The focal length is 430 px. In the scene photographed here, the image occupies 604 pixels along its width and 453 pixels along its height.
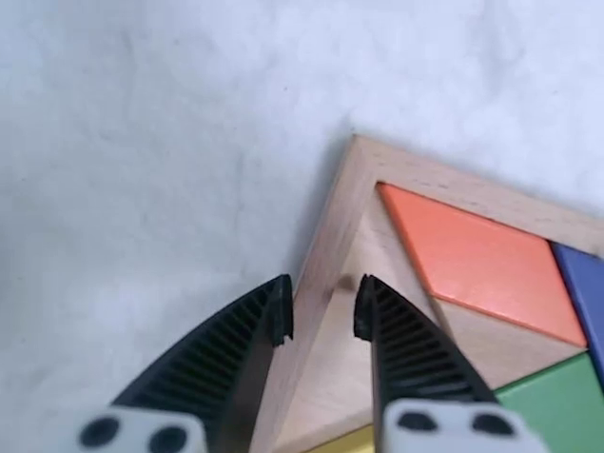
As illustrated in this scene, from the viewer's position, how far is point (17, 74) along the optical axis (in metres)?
0.12

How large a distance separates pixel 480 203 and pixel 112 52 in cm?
10.6

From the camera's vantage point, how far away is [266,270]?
0.13 meters

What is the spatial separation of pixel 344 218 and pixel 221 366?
5.0 centimetres

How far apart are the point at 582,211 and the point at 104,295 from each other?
5.57 inches

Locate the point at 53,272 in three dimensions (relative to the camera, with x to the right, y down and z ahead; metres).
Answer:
(-0.073, 0.014, 0.128)

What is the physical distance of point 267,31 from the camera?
11.4 cm

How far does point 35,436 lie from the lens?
13.9cm

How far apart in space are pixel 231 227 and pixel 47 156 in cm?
5.4

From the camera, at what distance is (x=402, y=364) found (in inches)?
3.43

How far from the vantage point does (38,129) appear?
0.12 m

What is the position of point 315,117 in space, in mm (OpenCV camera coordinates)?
(4, -30, 118)

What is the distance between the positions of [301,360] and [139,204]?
0.212ft

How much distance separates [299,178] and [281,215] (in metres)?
0.01

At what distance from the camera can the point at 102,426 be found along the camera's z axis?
73mm

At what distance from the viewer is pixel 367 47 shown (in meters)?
0.11

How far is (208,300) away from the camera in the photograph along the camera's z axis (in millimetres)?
129

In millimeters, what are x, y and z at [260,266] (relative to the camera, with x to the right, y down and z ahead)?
(-12, 12, 127)
